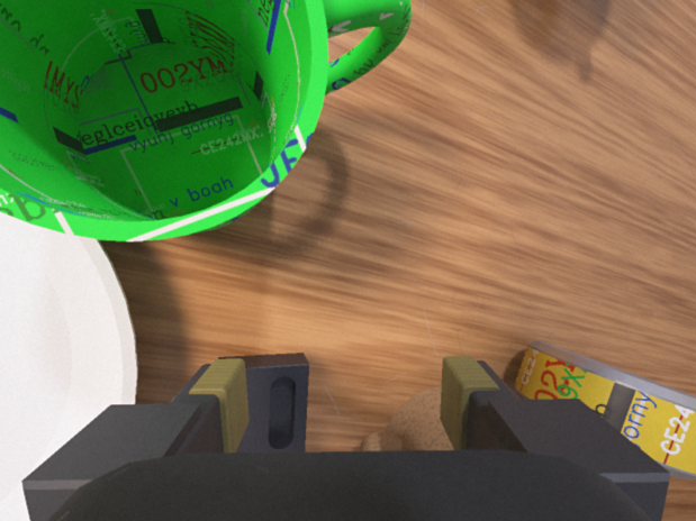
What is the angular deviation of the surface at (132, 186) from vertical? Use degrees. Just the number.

90

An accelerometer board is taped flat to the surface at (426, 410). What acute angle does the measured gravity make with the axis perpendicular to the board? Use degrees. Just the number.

88

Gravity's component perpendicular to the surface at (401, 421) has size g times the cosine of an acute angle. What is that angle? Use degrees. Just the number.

88

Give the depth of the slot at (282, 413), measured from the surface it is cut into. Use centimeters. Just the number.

0.8

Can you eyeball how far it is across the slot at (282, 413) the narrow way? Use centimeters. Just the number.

1.2

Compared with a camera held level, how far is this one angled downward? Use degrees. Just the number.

70

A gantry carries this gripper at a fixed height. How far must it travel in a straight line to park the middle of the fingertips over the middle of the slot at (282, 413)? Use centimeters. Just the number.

3.3

